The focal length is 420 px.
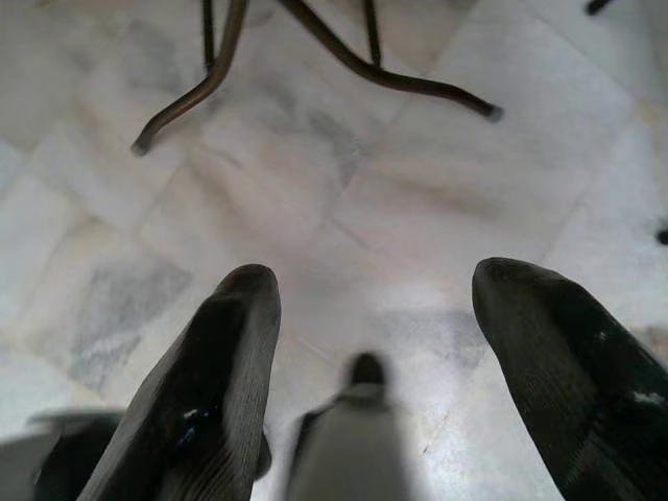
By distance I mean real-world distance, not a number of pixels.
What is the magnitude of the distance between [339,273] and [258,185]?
206mm

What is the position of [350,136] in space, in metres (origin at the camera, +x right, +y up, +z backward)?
(0.025, 0.187, -0.714)

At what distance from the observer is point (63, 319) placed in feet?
2.32

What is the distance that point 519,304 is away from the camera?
7.9cm

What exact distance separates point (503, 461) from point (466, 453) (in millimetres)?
53

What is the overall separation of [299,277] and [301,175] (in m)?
0.17

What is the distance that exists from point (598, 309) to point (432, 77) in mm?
738

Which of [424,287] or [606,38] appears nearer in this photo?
[424,287]

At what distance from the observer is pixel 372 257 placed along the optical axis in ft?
2.20

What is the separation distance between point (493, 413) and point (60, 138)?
3.027 ft

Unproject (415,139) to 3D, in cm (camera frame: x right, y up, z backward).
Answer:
(13.4, 17.9, -70.2)

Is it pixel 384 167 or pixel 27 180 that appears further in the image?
pixel 27 180

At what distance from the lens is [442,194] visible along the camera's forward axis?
2.232 feet

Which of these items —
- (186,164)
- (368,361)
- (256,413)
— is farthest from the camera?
(186,164)

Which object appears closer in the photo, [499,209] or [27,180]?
[499,209]

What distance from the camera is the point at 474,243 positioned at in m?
0.66

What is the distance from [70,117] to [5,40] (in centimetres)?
24.0

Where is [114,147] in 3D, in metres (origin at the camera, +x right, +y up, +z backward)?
(-0.419, 0.188, -0.795)

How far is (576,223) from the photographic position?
2.156 ft

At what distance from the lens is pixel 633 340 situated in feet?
0.21

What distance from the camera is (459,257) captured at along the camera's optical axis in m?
0.66

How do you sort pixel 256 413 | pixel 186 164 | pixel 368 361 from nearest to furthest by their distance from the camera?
pixel 256 413 < pixel 368 361 < pixel 186 164

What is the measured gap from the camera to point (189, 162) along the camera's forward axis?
2.446ft
